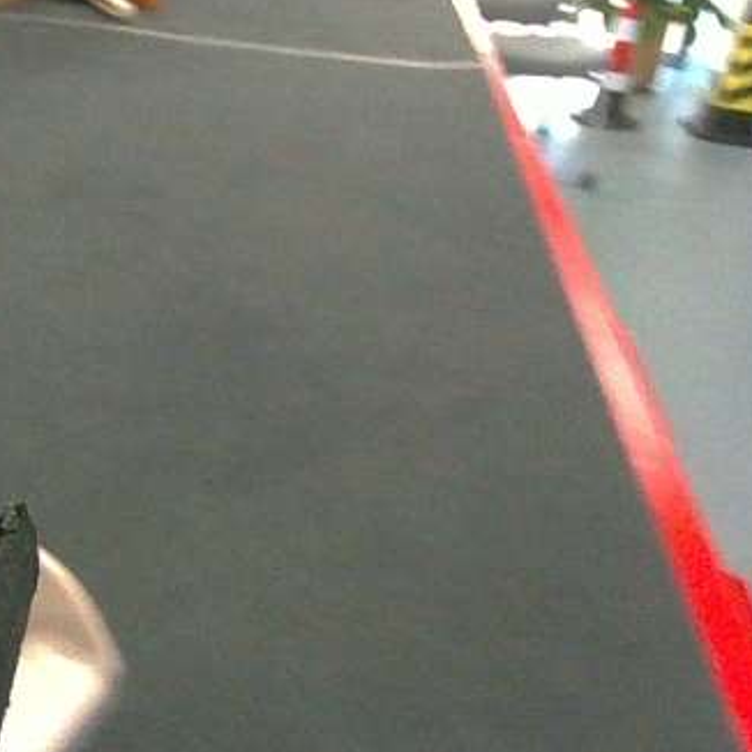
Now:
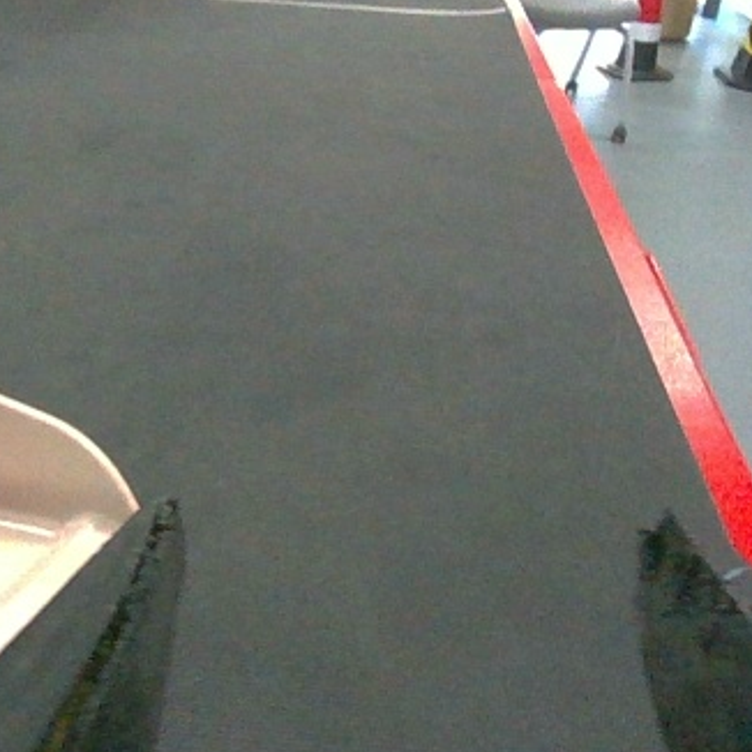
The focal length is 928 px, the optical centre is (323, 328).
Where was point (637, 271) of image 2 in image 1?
[609, 341]
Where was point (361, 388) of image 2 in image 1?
[330, 462]
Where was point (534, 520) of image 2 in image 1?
[503, 609]
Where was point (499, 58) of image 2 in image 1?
[473, 114]
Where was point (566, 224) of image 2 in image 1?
[538, 290]
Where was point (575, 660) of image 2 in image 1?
out of view
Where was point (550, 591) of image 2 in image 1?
[519, 689]
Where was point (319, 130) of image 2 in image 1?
[294, 183]
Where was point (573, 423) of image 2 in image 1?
[543, 504]
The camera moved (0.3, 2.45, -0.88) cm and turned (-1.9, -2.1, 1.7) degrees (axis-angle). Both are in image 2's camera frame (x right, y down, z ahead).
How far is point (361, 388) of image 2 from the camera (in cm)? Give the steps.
Match in image 1: (330, 462)
Lens distortion: small
Corrected for the turn = (330, 462) rotated by (1.9, 2.1, -1.7) degrees = (367, 430)
Shift in y = 430 − 388 = 42 px
Pixels from centre = 430 − 328 = 102 px
Depth = (focal length × move down − pixels from centre × move ahead) ÷ shift = (928 × 2.45 − 102 × (-0.88)) ÷ 42 = (2273.6 − (-89.76)) ÷ 42 = 2363.36 ÷ 42 = 56.3 cm
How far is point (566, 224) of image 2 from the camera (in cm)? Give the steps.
Match in image 1: (538, 290)
Lens distortion: small
Corrected for the turn = (538, 290) rotated by (1.9, 2.1, -1.7) degrees = (573, 252)
Shift in y = 252 − 224 = 28 px
Pixels from centre = 252 − 328 = -76 px
Depth = (focal length × move down − pixels from centre × move ahead) ÷ shift = (928 × 2.45 − (-76) × (-0.88)) ÷ 28 = (2273.6 − 66.88) ÷ 28 = 2206.72 ÷ 28 = 78.8 cm
